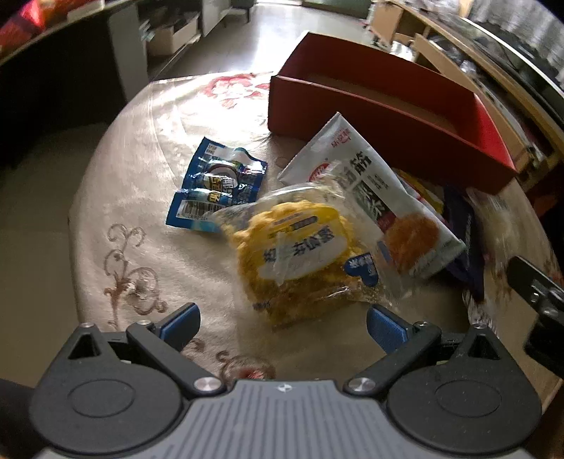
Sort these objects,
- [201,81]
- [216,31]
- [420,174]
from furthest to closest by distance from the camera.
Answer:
[216,31]
[201,81]
[420,174]

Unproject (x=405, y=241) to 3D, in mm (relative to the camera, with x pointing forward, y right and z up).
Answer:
(156, 77, 3)

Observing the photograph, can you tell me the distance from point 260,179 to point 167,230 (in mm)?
86

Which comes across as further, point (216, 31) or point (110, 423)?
point (216, 31)

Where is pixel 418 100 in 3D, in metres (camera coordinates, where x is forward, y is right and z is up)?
(0.309, 0.200, 0.216)

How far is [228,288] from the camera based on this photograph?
0.179m

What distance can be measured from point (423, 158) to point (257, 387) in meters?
0.251

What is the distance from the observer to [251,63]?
0.853m

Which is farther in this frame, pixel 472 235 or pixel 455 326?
pixel 472 235

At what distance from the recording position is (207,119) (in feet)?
0.825

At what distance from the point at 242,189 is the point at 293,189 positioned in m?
0.059

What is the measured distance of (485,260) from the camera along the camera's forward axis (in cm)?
20.5

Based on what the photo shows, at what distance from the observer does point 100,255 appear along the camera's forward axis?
176mm

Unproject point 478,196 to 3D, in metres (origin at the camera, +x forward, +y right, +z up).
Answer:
(0.195, 0.182, 0.047)

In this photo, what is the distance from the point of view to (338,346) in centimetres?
17.0

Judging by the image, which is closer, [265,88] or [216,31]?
[265,88]

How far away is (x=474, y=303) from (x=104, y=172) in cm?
37.2

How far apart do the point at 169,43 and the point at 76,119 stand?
379 millimetres

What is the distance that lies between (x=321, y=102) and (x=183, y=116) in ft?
0.504

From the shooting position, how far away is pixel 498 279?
20.8 cm

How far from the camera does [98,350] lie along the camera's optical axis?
0.218ft

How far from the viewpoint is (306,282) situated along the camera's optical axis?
0.141 metres

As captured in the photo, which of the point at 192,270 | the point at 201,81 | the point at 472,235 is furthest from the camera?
the point at 201,81
